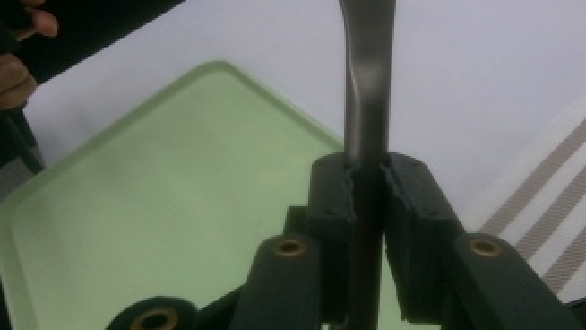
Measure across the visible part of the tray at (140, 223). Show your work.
True size: about 26.8 cm
Edges: (11, 317), (304, 117)
Size in the image = sqrt((304 - 11)^2 + (317 - 117)^2) = 355 px
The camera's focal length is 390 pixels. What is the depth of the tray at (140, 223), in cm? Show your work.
Distance = focal length * true size / size in the image = 390 * 26.8 / 355 = 29.4 cm
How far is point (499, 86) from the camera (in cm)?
32.7
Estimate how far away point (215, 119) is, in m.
0.378
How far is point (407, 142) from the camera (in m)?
0.314
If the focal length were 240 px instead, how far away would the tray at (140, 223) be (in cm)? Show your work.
Distance = focal length * true size / size in the image = 240 * 26.8 / 355 = 18.1 cm
